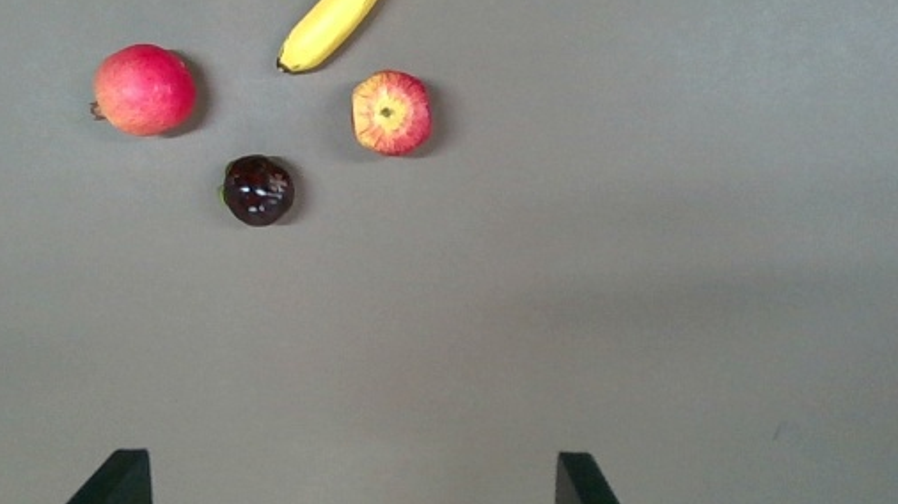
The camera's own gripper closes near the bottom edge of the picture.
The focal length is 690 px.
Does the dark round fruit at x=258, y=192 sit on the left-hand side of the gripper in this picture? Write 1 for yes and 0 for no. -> 1
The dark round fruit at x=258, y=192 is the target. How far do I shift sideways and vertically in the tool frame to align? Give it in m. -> left by 0.105m; up by 0.055m
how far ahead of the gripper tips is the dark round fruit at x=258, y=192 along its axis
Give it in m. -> 0.415m
